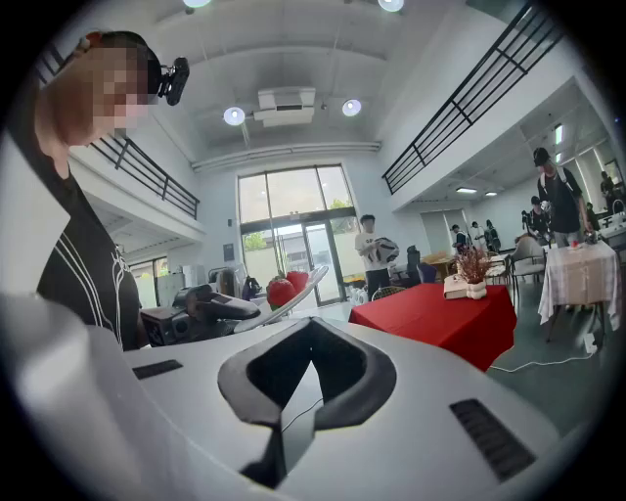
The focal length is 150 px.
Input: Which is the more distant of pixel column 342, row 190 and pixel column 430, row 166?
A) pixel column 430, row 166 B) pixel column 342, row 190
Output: B) pixel column 342, row 190
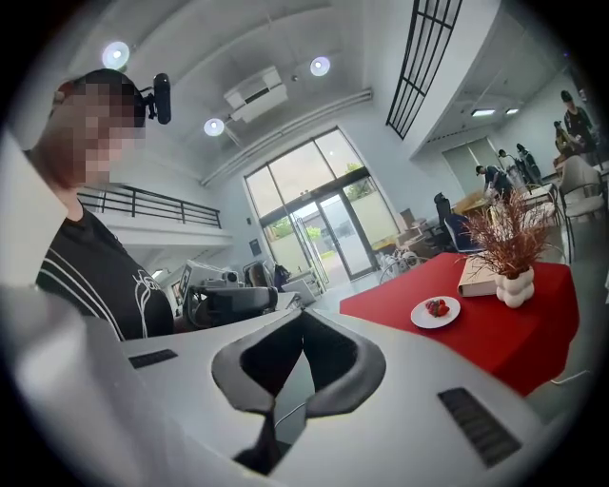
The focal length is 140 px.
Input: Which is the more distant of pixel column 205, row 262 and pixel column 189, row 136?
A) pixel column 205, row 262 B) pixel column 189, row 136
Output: A) pixel column 205, row 262
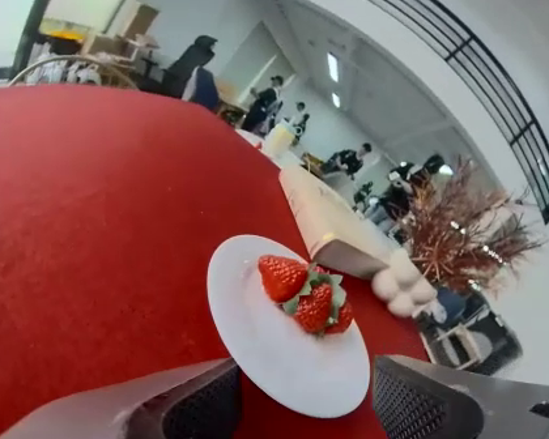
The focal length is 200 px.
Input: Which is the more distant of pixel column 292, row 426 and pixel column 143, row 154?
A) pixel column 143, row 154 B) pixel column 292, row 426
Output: A) pixel column 143, row 154
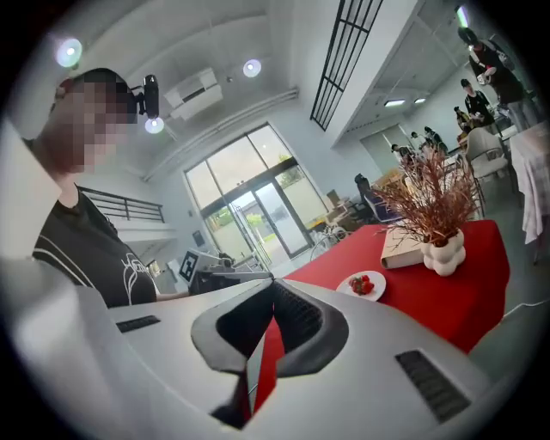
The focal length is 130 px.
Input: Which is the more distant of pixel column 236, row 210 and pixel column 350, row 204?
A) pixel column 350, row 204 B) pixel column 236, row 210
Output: B) pixel column 236, row 210
